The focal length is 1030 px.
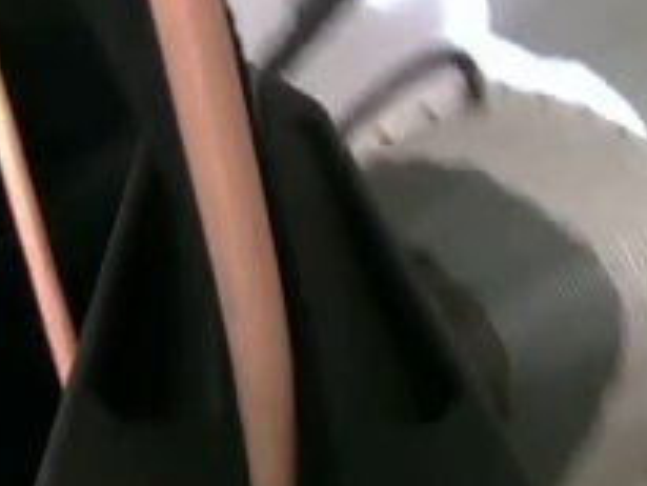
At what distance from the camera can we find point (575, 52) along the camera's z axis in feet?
4.007

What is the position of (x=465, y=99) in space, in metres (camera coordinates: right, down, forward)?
(0.097, -0.104, 0.746)

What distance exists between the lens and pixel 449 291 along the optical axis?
1.054 m

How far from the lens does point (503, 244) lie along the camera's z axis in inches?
38.79

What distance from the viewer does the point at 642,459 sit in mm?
763

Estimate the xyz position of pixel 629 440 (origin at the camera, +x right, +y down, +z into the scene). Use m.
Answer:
(0.213, 0.138, 0.799)

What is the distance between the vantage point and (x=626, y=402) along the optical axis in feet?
2.818

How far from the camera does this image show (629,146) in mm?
826

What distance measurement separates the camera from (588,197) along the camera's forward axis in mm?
894

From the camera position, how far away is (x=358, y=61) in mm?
1228

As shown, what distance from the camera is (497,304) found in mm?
1045

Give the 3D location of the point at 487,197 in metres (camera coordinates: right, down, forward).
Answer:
(0.138, -0.043, 0.933)
